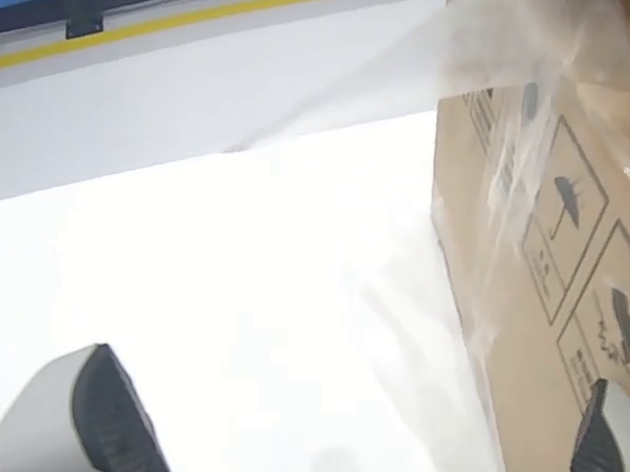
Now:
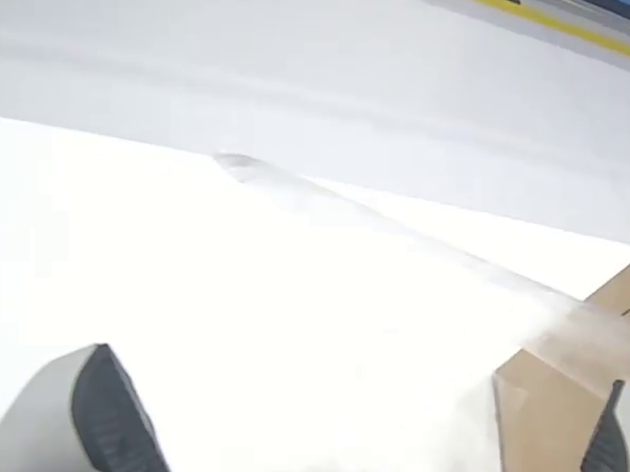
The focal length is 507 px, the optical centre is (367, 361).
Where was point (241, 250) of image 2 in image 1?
[188, 224]
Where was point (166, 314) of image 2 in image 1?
[135, 293]
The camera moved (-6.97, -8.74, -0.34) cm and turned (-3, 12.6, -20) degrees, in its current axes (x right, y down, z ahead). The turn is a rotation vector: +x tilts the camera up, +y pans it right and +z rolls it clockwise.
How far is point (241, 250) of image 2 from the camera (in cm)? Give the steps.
In image 1: (188, 224)
Lens distortion: small
With the camera's turn undone = (188, 224) rotated by (3, -12.6, 20) degrees = (120, 100)
Shift in y = 100 - 250 = -150 px
Pixels from centre = 100 - 361 = -261 px
Depth = (focal length * move down - pixels from centre * move ahead) / shift = (507 * (-8.74) - (-261) * (-0.34)) / (-150) = (-4431.18 - 88.74) / (-150) = -4519.92 / (-150) = 30.1 cm
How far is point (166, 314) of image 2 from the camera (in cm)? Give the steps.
In image 1: (135, 293)
Lens distortion: small
With the camera's turn undone = (135, 293) rotated by (3, -12.6, 20) degrees = (31, 147)
Shift in y = 147 - 314 = -167 px
Pixels from centre = 147 - 361 = -214 px
Depth = (focal length * move down - pixels from centre * move ahead) / shift = (507 * (-8.74) - (-214) * (-0.34)) / (-167) = (-4431.18 - 72.76) / (-167) = -4503.94 / (-167) = 27.0 cm
